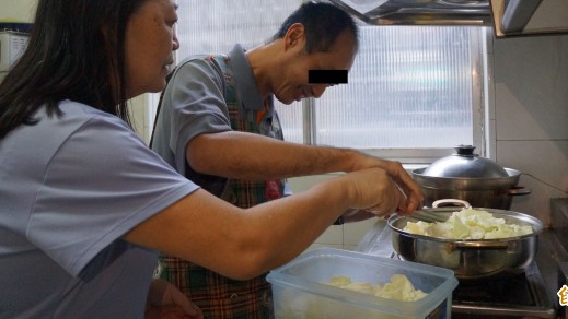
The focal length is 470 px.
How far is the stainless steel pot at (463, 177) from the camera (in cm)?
120.7
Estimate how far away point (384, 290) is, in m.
0.68
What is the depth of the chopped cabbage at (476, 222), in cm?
89.2
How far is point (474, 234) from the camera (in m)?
0.79
